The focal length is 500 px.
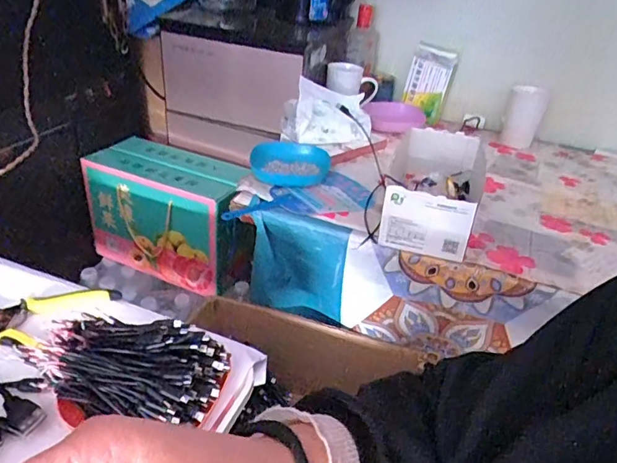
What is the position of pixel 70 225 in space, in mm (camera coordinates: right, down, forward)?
(-504, -12, 1052)

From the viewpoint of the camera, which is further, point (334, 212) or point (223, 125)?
point (223, 125)

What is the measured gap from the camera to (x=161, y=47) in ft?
3.287

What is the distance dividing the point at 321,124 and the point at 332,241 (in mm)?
265

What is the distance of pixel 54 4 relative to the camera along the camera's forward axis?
2.785ft

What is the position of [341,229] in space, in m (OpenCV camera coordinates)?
(0.049, -0.002, 0.741)

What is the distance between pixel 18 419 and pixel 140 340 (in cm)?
12.3

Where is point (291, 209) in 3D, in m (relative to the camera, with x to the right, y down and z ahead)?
(-0.026, -0.034, 0.769)

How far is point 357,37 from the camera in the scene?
1075 millimetres

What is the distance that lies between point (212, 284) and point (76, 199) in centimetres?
34.0

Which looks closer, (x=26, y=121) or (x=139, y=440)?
(x=139, y=440)

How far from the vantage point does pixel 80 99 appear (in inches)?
37.98

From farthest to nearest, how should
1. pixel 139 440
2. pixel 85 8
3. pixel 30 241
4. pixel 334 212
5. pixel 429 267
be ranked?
1. pixel 30 241
2. pixel 85 8
3. pixel 334 212
4. pixel 429 267
5. pixel 139 440

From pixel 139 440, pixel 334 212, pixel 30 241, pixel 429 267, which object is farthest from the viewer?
pixel 30 241

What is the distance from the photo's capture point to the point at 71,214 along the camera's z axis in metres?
1.046

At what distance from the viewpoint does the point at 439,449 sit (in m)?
0.314

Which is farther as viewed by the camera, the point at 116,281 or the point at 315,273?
the point at 116,281

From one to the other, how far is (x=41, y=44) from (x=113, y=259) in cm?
45.8

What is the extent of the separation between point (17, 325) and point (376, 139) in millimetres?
673

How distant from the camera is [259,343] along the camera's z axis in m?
0.877

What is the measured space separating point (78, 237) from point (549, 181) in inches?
38.06

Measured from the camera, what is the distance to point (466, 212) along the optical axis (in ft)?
2.100

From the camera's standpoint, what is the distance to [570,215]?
32.21 inches
